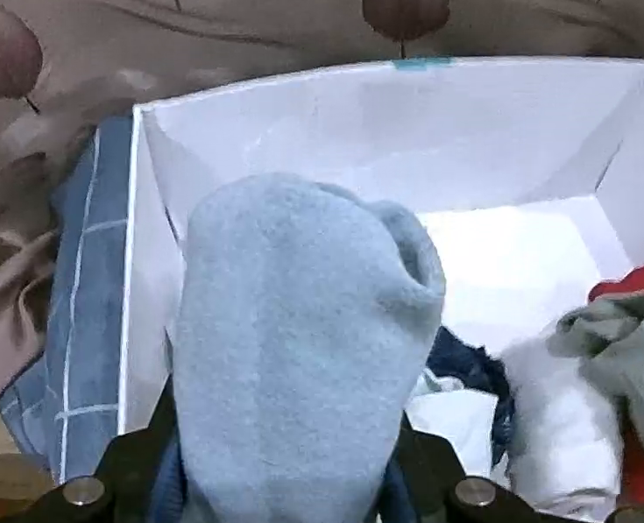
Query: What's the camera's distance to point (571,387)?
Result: Roughly 217mm.
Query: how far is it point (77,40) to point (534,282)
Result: Roughly 353mm.
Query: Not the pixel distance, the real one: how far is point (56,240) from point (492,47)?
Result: Roughly 448mm.
